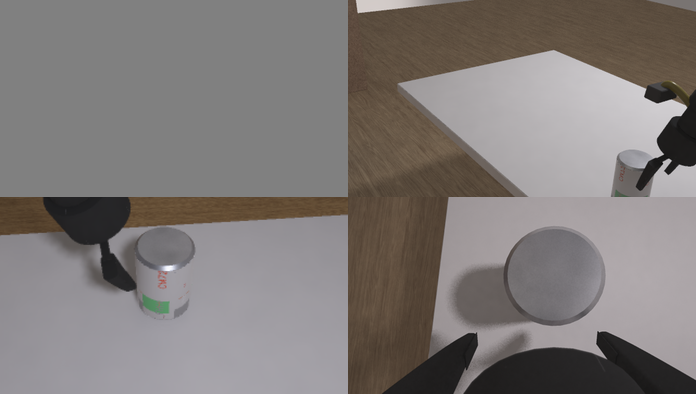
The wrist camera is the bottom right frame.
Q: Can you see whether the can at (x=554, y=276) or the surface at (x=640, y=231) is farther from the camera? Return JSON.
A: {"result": "surface at (x=640, y=231)"}
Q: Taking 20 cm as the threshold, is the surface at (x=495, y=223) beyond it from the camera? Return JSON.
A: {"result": true}
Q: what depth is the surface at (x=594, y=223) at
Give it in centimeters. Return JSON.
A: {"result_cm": 24.5}
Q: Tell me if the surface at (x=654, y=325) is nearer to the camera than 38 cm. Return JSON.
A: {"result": true}
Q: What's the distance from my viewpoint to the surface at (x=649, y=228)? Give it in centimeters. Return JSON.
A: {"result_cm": 23.6}
